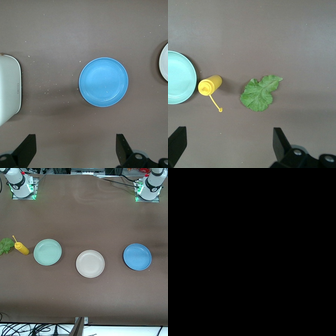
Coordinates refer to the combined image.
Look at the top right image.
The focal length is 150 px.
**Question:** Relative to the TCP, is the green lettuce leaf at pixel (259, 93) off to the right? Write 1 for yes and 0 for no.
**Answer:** 1

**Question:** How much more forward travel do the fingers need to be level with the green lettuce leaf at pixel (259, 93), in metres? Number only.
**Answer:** 0.378

